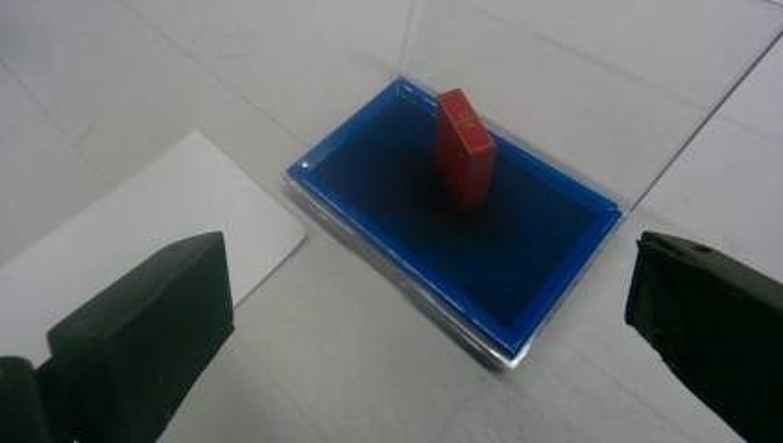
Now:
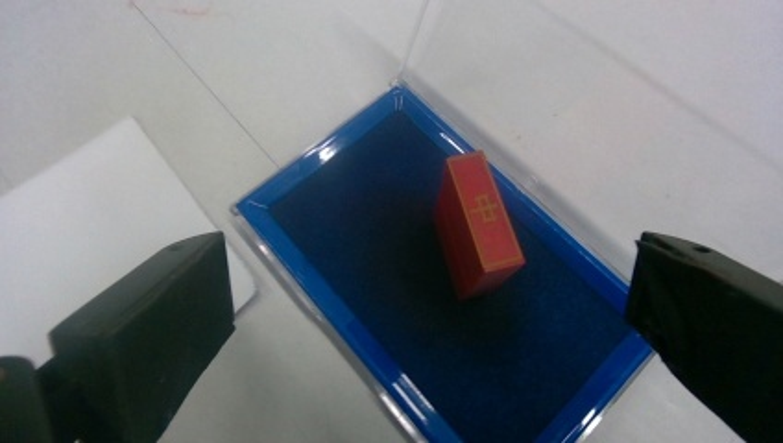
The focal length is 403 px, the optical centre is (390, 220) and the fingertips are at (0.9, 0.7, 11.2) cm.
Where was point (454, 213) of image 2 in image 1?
[447, 133]
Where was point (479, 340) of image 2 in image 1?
[480, 238]
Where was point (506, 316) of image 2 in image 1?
[499, 219]
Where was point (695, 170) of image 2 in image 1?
[632, 114]
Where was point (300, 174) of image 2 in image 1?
[332, 145]
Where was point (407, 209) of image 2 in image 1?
[414, 159]
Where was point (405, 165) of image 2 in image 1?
[409, 130]
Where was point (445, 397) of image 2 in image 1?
[461, 280]
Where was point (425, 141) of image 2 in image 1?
[423, 113]
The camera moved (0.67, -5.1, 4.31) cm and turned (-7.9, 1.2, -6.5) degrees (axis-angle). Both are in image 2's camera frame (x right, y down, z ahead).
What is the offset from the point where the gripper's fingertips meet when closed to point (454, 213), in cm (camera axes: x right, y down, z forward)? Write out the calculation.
In image 1: (447, 133)
Lens distortion: small
Without the rotation = (447, 133) rotated by (7.9, -1.2, 6.5) degrees = (454, 80)
Disparity in y = 80 - 213 = -133 px
Pixels from centre = 80 - 220 = -140 px
Depth = (focal length · move down - pixels from centre · move ahead) / disparity = (403 · (-5.1) - (-140) · 4.31) / (-133) = (-2055.3 - (-603.4)) / (-133) = -1451.9 / (-133) = 10.9 cm
Right of the camera = (x - centre x) · depth / focal length = (454 - 390) · 10.9 / 403 = 1.7 cm
Down from the camera = (y - centre y) · depth / focal length = (213 - 220) · 10.9 / 403 = -0.2 cm
From the fingertips = (right, down, depth) - fingertips = (1.7, -0.2, 10.9) - (0.9, 0.7, 11.2) = (0.8, -0.9, -0.3) cm
Would closing now pinch that exact spot? yes
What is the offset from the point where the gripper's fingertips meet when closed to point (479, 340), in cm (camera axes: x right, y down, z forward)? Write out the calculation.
In image 1: (480, 238)
Lens distortion: small
Without the rotation = (480, 238) rotated by (7.9, -1.2, 6.5) degrees = (472, 192)
Disparity in y = 192 - 340 = -148 px
Pixels from centre = 192 - 220 = -28 px
Depth = (focal length · move down - pixels from centre · move ahead) / disparity = (403 · (-5.1) - (-28) · 4.31) / (-148) = (-2055.3 - (-120.68)) / (-148) = -1934.62 / (-148) = 13.1 cm
Right of the camera = (x - centre x) · depth / focal length = (479 - 390) · 13.1 / 403 = 2.9 cm
Down from the camera = (y - centre y) · depth / focal length = (340 - 220) · 13.1 / 403 = 3.9 cm
From the fingertips = (right, down, depth) - fingertips = (2.9, 3.9, 13.1) - (0.9, 0.7, 11.2) = (2.0, 3.2, 1.9) cm
Would closing now pinch that exact spot? no
